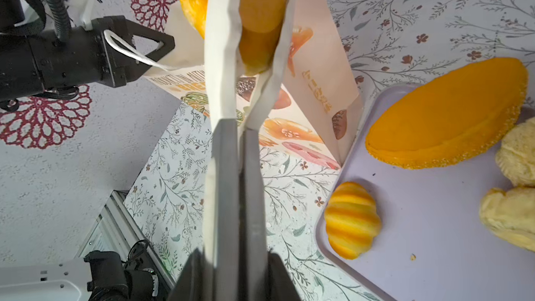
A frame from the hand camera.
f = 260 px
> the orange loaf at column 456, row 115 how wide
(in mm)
Side to side, the width of the orange loaf at column 456, row 115 is about 98 mm.
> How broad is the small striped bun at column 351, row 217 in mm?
In reality, the small striped bun at column 351, row 217 is 65 mm wide.
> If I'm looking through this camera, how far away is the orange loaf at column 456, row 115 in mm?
The z-distance from the camera to the orange loaf at column 456, row 115 is 293 mm.
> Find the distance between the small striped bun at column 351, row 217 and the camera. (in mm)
The small striped bun at column 351, row 217 is at a depth of 325 mm.
